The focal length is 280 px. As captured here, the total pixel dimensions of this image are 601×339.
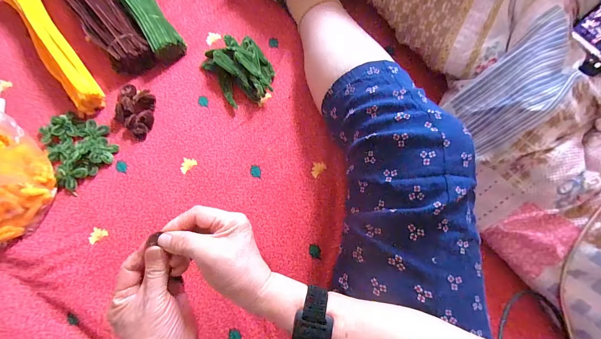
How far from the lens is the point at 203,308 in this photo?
1.314 ft

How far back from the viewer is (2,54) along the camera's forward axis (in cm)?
48.3

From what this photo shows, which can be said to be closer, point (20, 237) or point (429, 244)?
point (429, 244)

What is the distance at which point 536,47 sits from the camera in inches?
13.79

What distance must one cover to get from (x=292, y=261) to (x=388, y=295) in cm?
15.6

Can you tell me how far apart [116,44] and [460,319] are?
0.599 metres

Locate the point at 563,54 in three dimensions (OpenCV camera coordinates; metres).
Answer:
(0.319, -0.140, 0.344)

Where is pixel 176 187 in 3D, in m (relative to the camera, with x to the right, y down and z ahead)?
(-0.193, 0.028, 0.442)

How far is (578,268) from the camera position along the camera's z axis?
34.5 centimetres

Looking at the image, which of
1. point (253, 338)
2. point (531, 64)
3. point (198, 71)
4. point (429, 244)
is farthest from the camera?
point (198, 71)

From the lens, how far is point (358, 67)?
383 millimetres

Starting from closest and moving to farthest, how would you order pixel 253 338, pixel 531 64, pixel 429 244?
pixel 429 244, pixel 531 64, pixel 253 338

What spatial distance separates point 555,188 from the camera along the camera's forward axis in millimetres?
345

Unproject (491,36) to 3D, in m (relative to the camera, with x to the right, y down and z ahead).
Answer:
(0.270, -0.188, 0.402)

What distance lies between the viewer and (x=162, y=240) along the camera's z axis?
0.898 feet

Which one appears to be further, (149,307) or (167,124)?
(167,124)

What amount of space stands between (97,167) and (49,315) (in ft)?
0.697

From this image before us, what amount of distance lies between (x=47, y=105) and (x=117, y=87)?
4.79 inches

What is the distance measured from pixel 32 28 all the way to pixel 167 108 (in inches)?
9.21

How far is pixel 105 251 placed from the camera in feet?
1.381

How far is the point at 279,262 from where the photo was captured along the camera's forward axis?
0.422 metres

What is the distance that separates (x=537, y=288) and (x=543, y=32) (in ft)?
1.079
